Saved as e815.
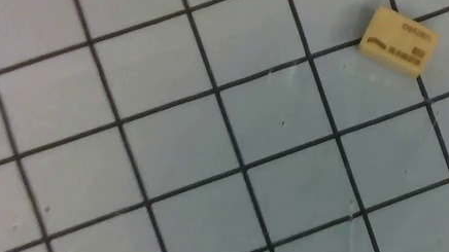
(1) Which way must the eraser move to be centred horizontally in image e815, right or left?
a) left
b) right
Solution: a)
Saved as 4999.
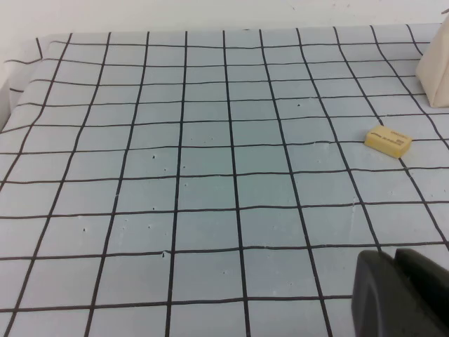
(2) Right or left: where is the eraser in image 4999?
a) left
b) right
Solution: b)
